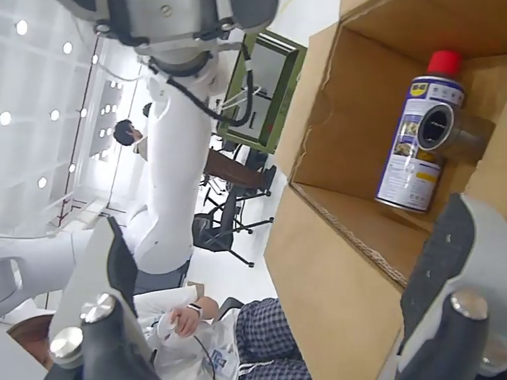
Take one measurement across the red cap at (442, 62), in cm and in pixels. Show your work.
Physical span ~ 3.9 cm
Opposite edges: (429, 61), (460, 65)
Span in pixels = sqrt((460 - 429)**2 + (65 - 61)**2) = 31 px
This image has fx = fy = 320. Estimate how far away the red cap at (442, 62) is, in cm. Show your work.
Depth = focal length * physical span / span in pixels = 320 * 3.9 / 31 = 40.3 cm
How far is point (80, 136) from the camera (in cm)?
594.8
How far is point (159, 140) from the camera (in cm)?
40.9
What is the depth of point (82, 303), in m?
0.084
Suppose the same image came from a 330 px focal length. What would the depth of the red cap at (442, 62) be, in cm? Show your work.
Depth = focal length * physical span / span in pixels = 330 * 3.9 / 31 = 41.5 cm
